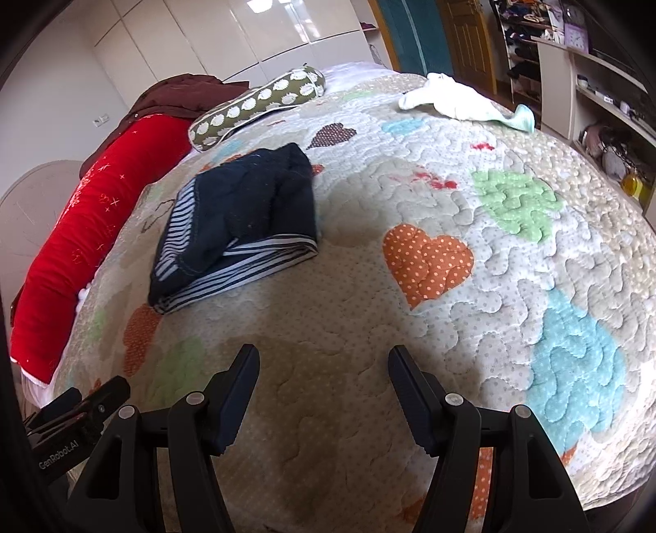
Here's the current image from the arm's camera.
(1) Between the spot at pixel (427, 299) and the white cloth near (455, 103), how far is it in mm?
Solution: A string stretched from the white cloth near (455, 103) to the spot at pixel (427, 299) would measure 250 mm.
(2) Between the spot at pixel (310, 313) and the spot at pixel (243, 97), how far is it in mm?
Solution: A string stretched from the spot at pixel (243, 97) to the spot at pixel (310, 313) would measure 675 mm.
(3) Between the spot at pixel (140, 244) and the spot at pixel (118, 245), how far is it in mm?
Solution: A string stretched from the spot at pixel (118, 245) to the spot at pixel (140, 244) would measure 183 mm.
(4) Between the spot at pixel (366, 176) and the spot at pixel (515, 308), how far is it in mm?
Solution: A string stretched from the spot at pixel (515, 308) to the spot at pixel (366, 176) would measure 172 mm.
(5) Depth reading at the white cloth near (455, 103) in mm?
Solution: From the viewpoint of this photo, the white cloth near (455, 103) is 208 mm away.
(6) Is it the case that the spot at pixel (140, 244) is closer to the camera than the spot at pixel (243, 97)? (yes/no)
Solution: Yes.
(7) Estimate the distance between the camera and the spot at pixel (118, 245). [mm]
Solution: The range from the camera to the spot at pixel (118, 245) is 456 mm.
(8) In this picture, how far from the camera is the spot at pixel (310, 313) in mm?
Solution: Relative to the camera, the spot at pixel (310, 313) sits at a depth of 158 mm.
